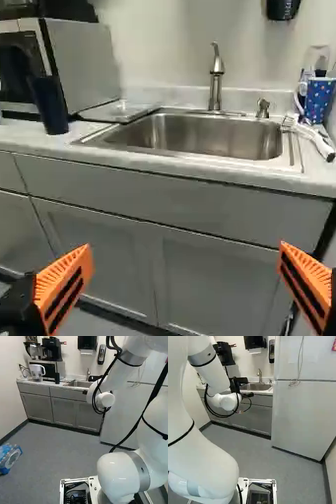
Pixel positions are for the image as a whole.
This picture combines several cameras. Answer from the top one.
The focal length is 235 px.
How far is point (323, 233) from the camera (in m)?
0.565
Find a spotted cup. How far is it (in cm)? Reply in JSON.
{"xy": [318, 100], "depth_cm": 75.2}
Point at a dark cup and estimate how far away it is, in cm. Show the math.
Location: (50, 107)
Opposite edges: (38, 109), (63, 100)
Span in pixels = √((63 - 38)² + (109 - 100)²) = 27 px
Actual span ≈ 7.6 cm
Depth = focal length × actual span / span in pixels = 235 × 7.6 / 27 = 66.1 cm
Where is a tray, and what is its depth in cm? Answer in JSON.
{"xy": [118, 112], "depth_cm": 93.5}
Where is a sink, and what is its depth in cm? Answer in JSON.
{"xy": [205, 135], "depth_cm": 92.9}
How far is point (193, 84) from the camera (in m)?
1.011
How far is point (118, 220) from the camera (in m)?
0.711
